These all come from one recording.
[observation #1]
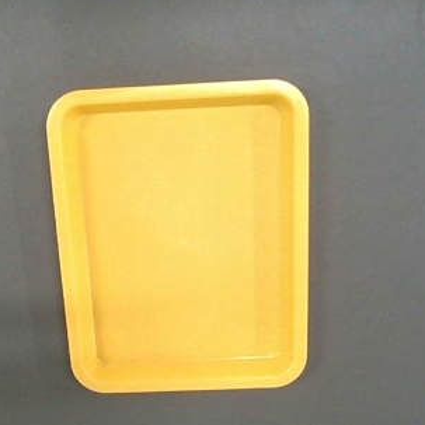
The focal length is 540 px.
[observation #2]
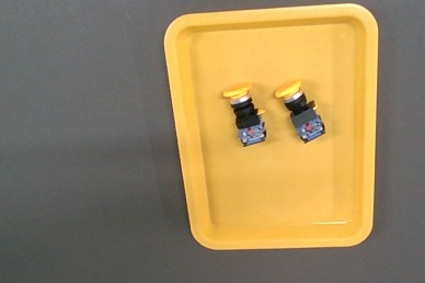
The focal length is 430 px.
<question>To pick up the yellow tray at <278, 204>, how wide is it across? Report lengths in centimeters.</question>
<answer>26.7 cm</answer>
